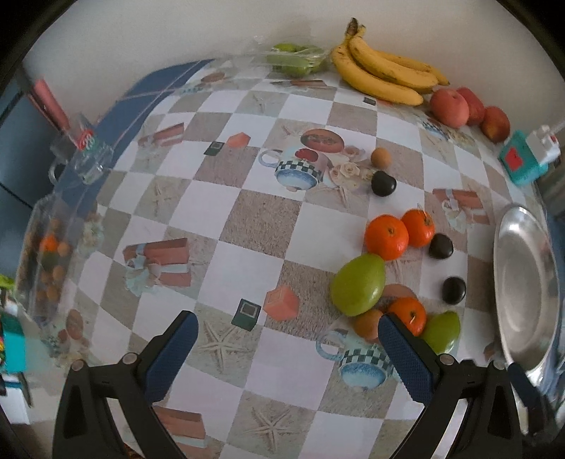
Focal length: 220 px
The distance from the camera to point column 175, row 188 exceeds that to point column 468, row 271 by two inches.
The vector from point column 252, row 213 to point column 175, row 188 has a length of four inches.
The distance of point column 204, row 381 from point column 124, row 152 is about fourteen inches.
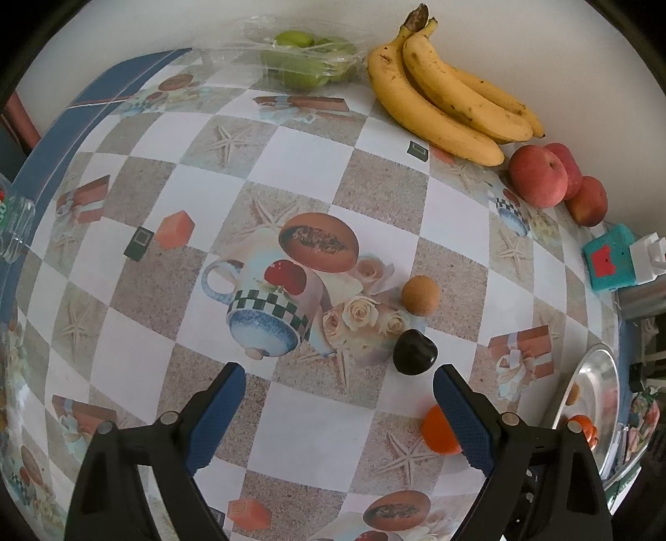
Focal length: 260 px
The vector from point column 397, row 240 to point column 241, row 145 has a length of six inches.
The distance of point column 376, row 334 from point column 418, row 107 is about eight inches.
